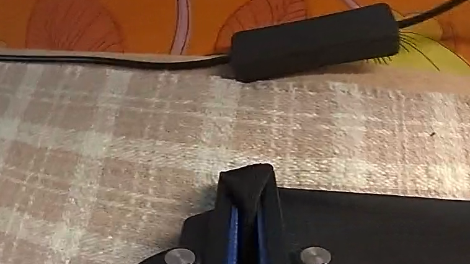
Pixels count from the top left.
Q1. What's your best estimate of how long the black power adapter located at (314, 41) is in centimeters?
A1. 8.5cm

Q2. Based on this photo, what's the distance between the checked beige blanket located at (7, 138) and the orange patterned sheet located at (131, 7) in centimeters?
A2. 10.8cm

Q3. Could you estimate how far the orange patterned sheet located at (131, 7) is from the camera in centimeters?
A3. 22.4cm

